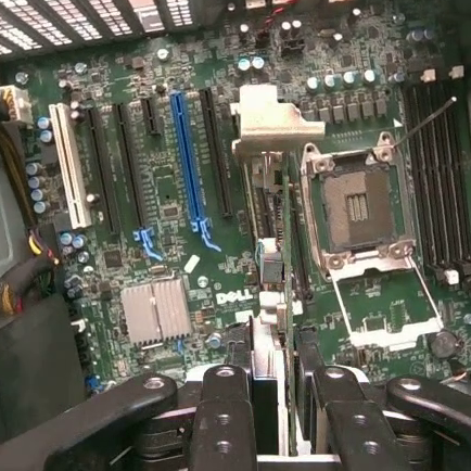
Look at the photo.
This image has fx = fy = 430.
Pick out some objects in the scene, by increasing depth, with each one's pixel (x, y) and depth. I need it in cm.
- white expansion slot: [64, 135]; 28.8 cm
- black expansion slot: [208, 109]; 29.4 cm
- black expansion slot: [151, 118]; 29.4 cm
- black memory slot: [122, 114]; 29.5 cm
- black memory slot: [102, 157]; 29.7 cm
- blue expansion slot: [200, 224]; 29.8 cm
- black memory slot: [298, 256]; 31.3 cm

